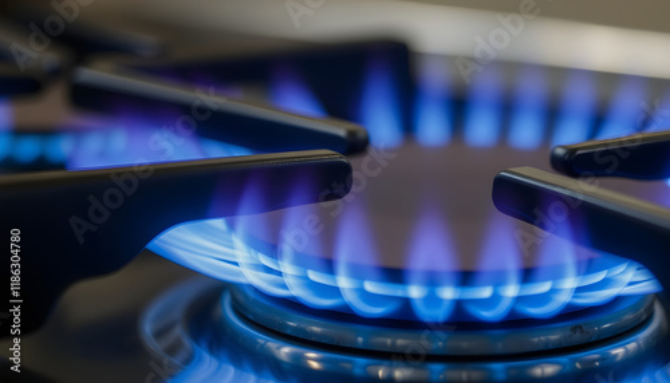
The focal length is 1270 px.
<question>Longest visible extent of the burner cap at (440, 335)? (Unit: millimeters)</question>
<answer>Approximately 71 millimeters.</answer>
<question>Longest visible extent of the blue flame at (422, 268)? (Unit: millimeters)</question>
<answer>Approximately 19 millimeters.</answer>
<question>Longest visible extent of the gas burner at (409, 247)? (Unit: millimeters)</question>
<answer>Approximately 85 millimeters.</answer>
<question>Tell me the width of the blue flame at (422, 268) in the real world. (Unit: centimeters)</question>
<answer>It's about 0.8 centimeters across.</answer>
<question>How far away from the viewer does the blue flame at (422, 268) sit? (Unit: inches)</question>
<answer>Estimated at 8.3 inches.</answer>
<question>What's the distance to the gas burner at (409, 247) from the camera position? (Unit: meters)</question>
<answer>The gas burner at (409, 247) sits about 0.219 meters away.</answer>
